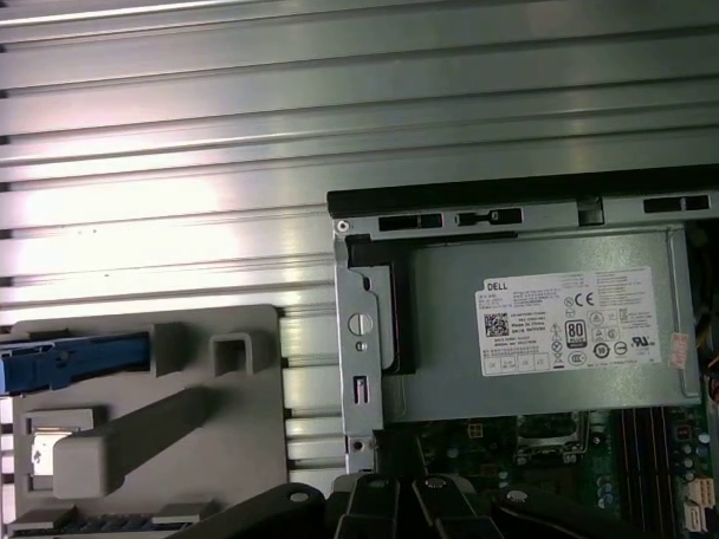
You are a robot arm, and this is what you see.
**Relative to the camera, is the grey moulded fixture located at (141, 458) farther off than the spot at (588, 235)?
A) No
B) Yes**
B)

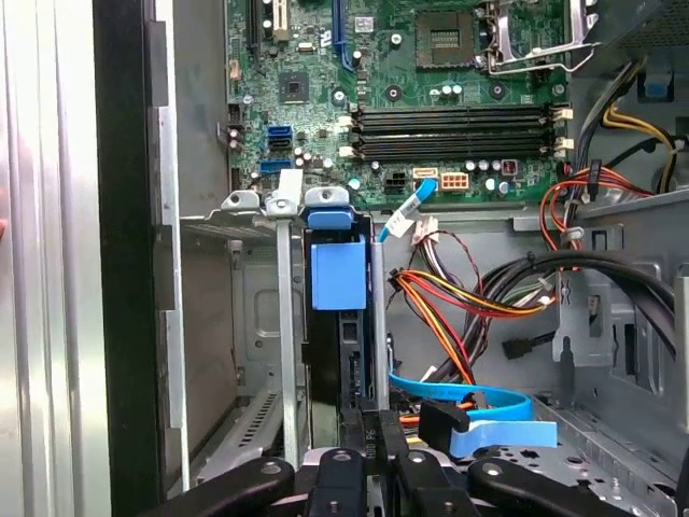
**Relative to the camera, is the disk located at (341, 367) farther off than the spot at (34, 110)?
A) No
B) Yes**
A)

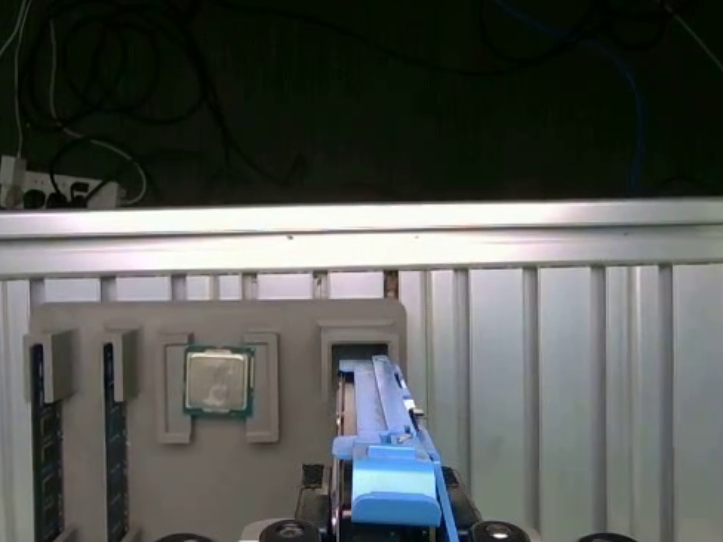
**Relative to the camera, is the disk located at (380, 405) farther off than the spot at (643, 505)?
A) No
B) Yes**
A)

